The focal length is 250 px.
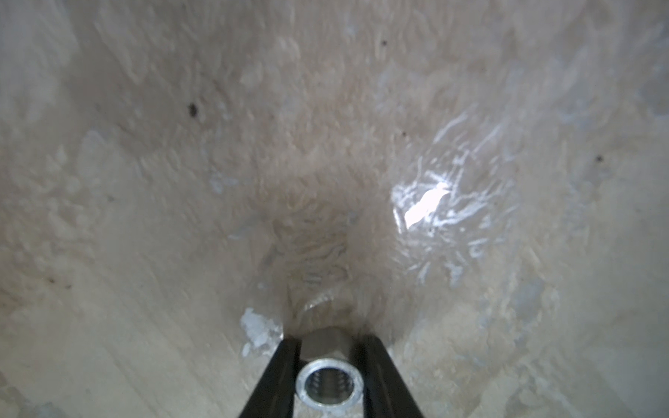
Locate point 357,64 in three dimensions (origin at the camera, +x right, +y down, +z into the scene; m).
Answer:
(0.006, -0.036, 0.068)

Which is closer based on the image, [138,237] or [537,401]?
[138,237]

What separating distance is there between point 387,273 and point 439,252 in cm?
1.9

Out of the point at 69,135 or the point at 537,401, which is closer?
the point at 69,135

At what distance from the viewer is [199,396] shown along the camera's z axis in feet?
0.350

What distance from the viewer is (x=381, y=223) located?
0.269 feet

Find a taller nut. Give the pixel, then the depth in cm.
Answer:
(328, 384), 9.1 cm

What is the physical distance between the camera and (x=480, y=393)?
106mm

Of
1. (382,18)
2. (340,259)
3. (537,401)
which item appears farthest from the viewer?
(537,401)

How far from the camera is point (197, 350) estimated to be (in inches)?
3.88

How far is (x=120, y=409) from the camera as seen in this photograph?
109mm

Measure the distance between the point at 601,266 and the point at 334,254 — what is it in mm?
91

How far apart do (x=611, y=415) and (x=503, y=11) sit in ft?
0.521

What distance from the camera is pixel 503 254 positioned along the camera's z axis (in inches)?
3.37

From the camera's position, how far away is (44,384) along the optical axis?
0.104 metres

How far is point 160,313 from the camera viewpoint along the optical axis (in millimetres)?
93

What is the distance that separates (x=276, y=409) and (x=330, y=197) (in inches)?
2.19

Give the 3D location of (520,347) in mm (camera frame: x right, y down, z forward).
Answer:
(72, 50, 99)
